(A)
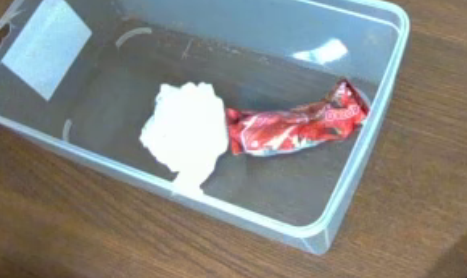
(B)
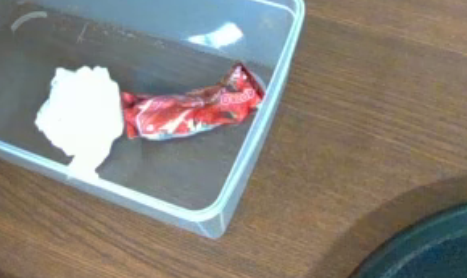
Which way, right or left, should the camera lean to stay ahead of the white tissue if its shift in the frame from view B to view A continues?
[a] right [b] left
[a] right

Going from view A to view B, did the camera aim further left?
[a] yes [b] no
[b] no

